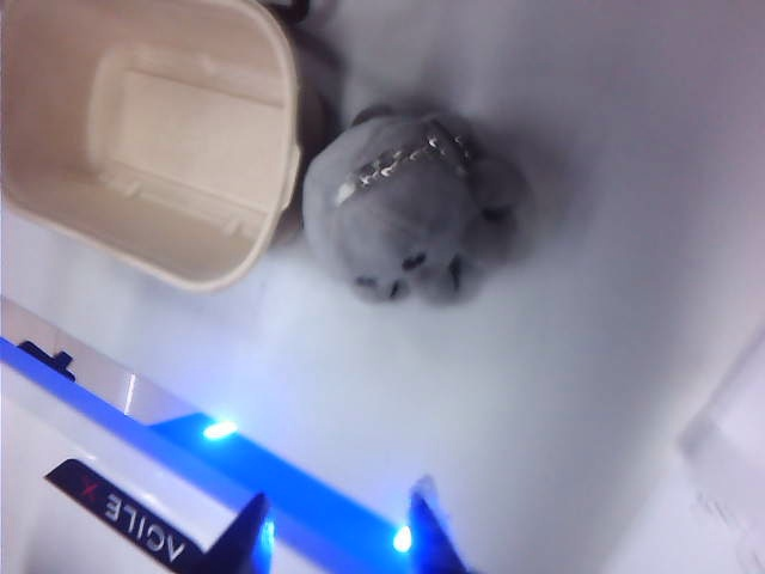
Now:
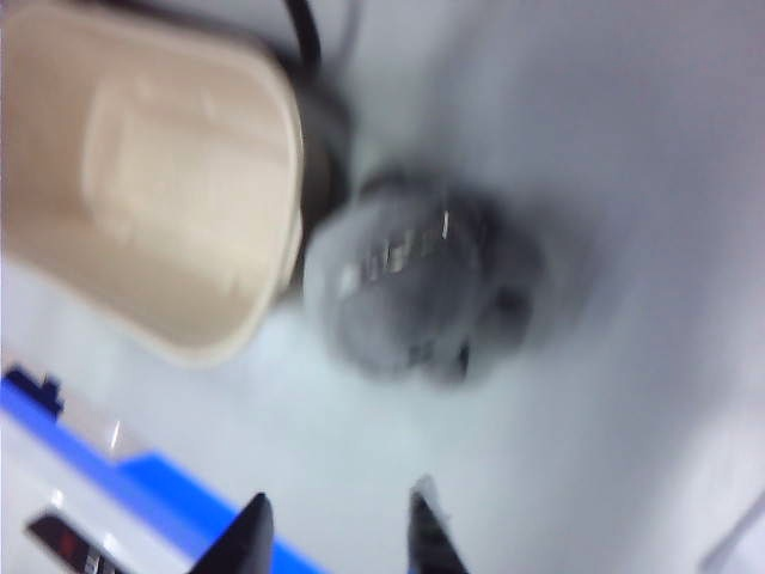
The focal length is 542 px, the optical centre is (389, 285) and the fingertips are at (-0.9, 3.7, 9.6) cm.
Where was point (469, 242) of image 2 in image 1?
[454, 159]
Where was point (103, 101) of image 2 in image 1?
[106, 72]
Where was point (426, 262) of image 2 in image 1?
[414, 174]
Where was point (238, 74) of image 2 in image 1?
[233, 14]
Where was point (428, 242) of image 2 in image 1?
[416, 154]
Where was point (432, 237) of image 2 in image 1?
[419, 150]
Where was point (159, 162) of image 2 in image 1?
[161, 120]
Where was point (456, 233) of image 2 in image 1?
[441, 148]
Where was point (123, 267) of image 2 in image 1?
[130, 215]
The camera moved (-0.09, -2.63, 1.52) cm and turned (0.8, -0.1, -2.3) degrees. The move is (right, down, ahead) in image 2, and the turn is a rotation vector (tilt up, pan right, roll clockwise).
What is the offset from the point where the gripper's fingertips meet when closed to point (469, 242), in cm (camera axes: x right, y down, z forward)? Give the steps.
Match in image 1: (454, 159)
Lens distortion: small
Corrected for the turn = (454, 159) rotated by (-0.8, 0.1, 2.3) degrees = (460, 170)
Disparity in y = 170 − 242 = -72 px
Pixels from centre = 170 − 285 = -115 px
Depth = (focal length × move down − pixels from centre × move ahead) / disparity = (542 × (-2.63) − (-115) × 1.52) / (-72) = (-1425.46 − (-174.8)) / (-72) = -1250.66 / (-72) = 17.4 cm
Right of the camera = (x − centre x) × depth / focal length = (469 − 389) × 17.4 / 542 = 2.6 cm
Down from the camera = (y − centre y) × depth / focal length = (242 − 285) × 17.4 / 542 = -1.4 cm
From the fingertips = (right, down, depth) − fingertips = (2.6, -1.4, 17.4) − (-0.9, 3.7, 9.6) = (3.5, -5.1, 7.8) cm
If I closed now, would that point be between the fingertips? no
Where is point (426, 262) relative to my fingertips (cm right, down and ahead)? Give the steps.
Match in image 1: (414, 174)
Lens distortion: small
Corrected for the turn = (414, 174) rotated by (-0.8, 0.1, 2.3) degrees = (419, 183)
Disparity in y = 183 − 262 = -79 px
Pixels from centre = 183 − 285 = -102 px
Depth = (focal length × move down − pixels from centre × move ahead) / disparity = (542 × (-2.63) − (-102) × 1.52) / (-79) = (-1425.46 − (-155.04)) / (-79) = -1270.42 / (-79) = 16.1 cm
Right of the camera = (x − centre x) × depth / focal length = (426 − 389) × 16.1 / 542 = 1.1 cm
Down from the camera = (y − centre y) × depth / focal length = (262 − 285) × 16.1 / 542 = -0.7 cm
From the fingertips = (right, down, depth) − fingertips = (1.1, -0.7, 16.1) − (-0.9, 3.7, 9.6) = (2.0, -4.4, 6.5) cm
If I closed now, would that point be between the fingertips? no
